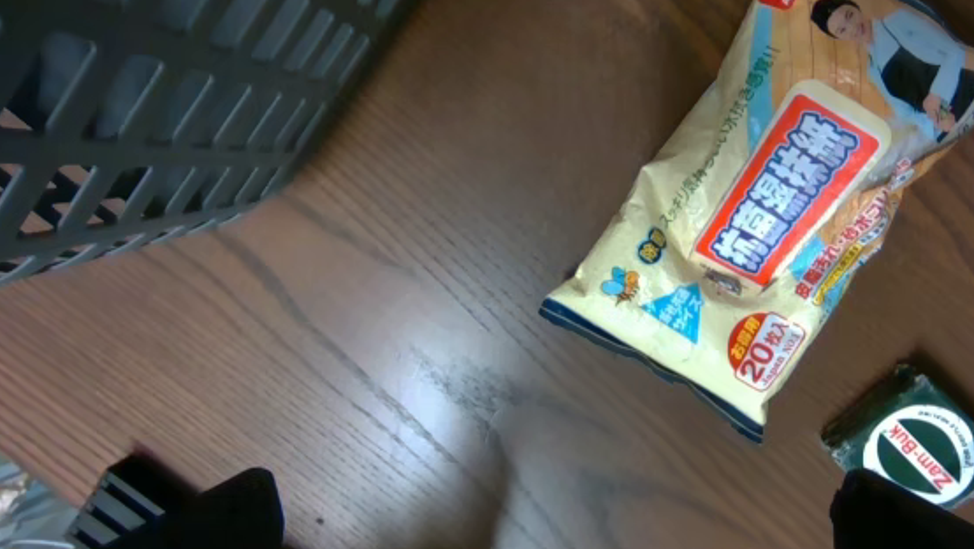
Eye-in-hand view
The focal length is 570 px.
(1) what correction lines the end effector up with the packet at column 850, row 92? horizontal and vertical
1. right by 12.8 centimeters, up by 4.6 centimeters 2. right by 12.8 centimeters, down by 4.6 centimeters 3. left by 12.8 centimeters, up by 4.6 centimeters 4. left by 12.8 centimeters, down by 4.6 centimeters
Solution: 1
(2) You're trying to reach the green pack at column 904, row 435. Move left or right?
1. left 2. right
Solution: 2
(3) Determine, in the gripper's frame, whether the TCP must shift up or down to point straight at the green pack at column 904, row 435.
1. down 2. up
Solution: 1
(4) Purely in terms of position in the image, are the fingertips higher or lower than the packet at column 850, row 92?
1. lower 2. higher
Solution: 1
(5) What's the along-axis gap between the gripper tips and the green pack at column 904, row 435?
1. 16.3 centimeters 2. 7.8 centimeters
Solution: 1
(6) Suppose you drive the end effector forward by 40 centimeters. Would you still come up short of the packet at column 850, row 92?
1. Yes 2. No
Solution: 2
